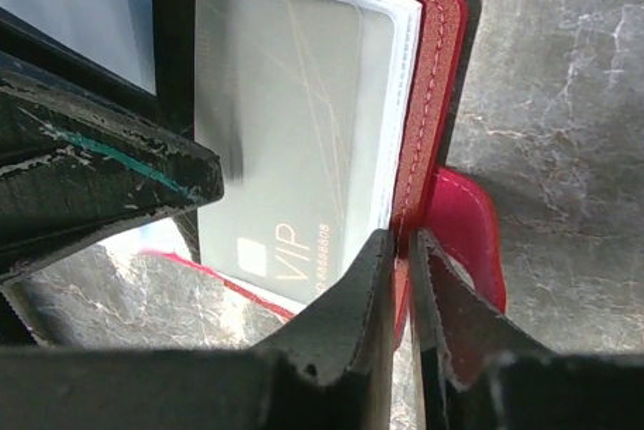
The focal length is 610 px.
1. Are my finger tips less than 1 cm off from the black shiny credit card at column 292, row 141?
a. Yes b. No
b.
